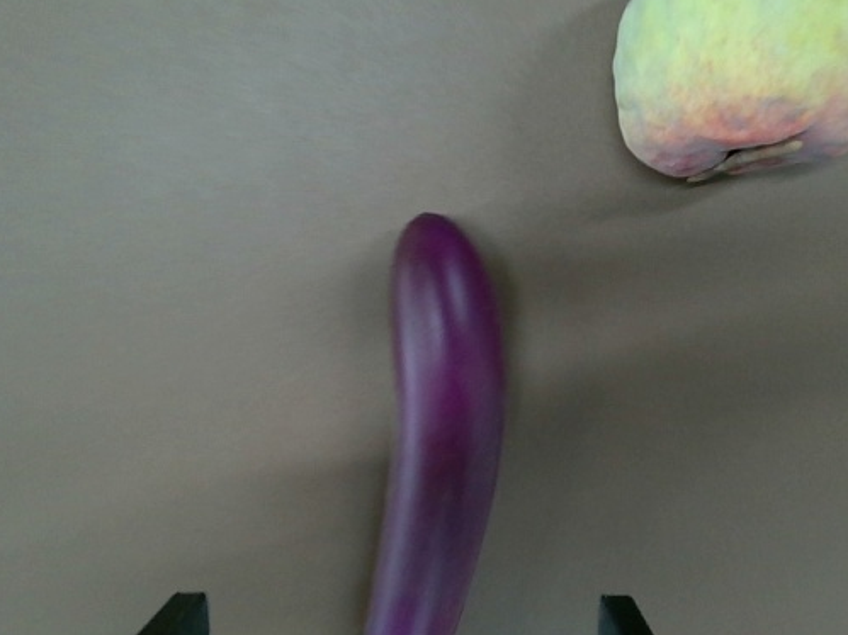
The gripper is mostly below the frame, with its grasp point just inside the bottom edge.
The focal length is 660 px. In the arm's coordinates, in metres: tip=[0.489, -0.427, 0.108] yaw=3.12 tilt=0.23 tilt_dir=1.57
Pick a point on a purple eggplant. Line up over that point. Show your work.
Purple eggplant: pixel (439, 472)
Going straight down, the gripper lands at: (416, 465)
Offset right in the image: about 0.008 m
Offset up in the image: about -0.003 m
Image right, in the arm's axes = (cos(yaw), sin(yaw)) = (cos(3.12), sin(3.12)) = (-1.000, 0.022)
Image up, in the arm's axes = (-sin(yaw), cos(yaw)) = (-0.022, -1.000)
Move = offset right * image right + offset up * image up = 0.008 * (-1.000, 0.022) + (-0.003) * (-0.022, -1.000) = (-0.008, 0.003) m
Target = tip + move = (0.489, -0.427) + (-0.008, 0.003) = (0.481, -0.424) m
Length of the move = sqrt((-0.008)^2 + 0.003^2) = 0.009 m
Lined up before moving (within 0.02 m)? 0.009 < 0.02, so yes
